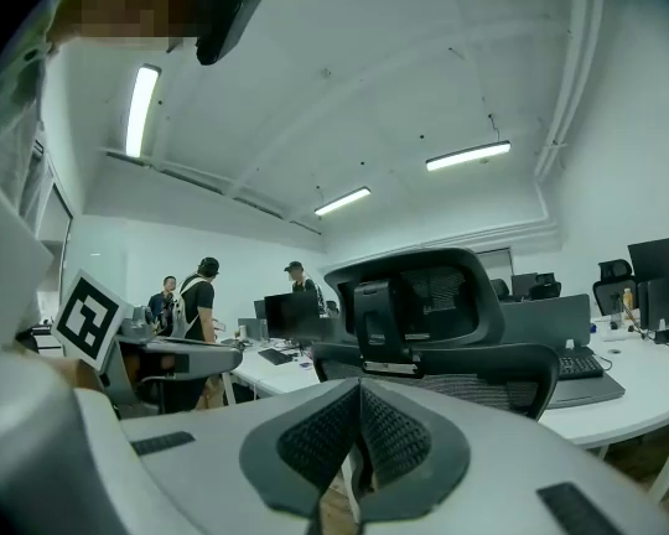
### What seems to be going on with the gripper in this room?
Moving through an office, not handling anything

### Please tell me the depth of the spot at pixel (364, 290) as seen from the camera.
26 cm.

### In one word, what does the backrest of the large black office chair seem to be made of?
Mesh

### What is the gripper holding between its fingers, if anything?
Nothing

